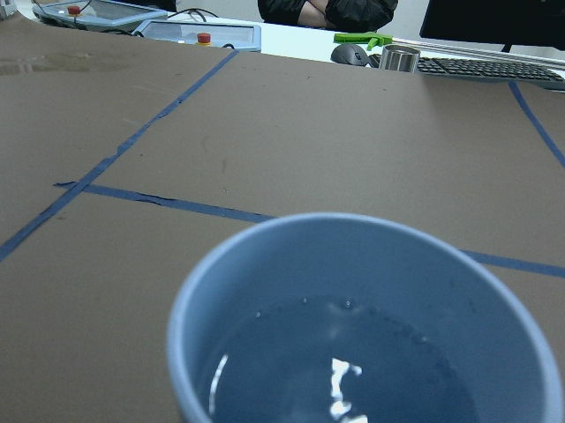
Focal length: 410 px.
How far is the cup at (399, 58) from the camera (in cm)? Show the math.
Real size ≈ 5.5 cm
Edge pixels: (381, 55), (417, 61)
Apparent size = sqrt((417 - 381)^2 + (61 - 55)^2) = 36 px
Depth = focal length * real size / apparent size = 410 * 5.5 / 36 = 62.6 cm
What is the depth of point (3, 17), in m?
0.636
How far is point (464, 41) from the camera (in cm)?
64.6
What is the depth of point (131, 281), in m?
0.232
